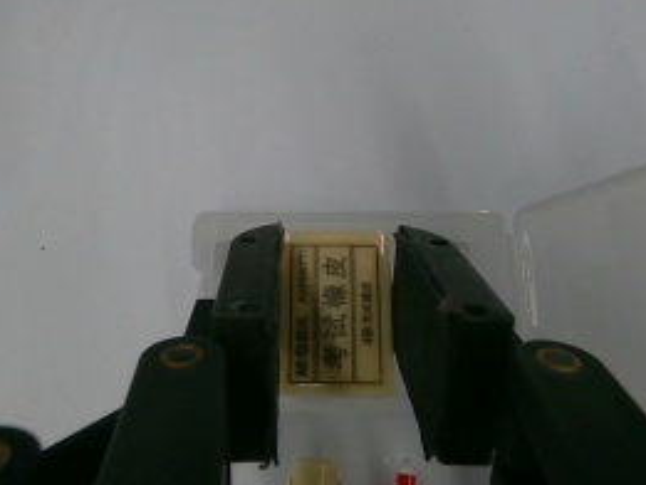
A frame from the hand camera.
Between the point at column 13, row 186 and the eraser at column 335, row 313, which is further from where the shot was taken?
(A) the point at column 13, row 186
(B) the eraser at column 335, row 313
Answer: (A) the point at column 13, row 186
Between the point at column 451, row 43 and the point at column 602, row 384, which is further from where the shot was taken?
(A) the point at column 602, row 384
(B) the point at column 451, row 43
Answer: (B) the point at column 451, row 43
Between the point at column 293, row 322 and the point at column 184, row 357, which is further from where the shot was taken?
(A) the point at column 293, row 322
(B) the point at column 184, row 357
Answer: (A) the point at column 293, row 322
What's the as-the-crow-flies distance from the point at column 602, row 384 to the point at column 451, row 43?
(A) 12.0 cm
(B) 45.5 cm
(C) 23.3 cm
(D) 88.7 cm
Answer: (A) 12.0 cm
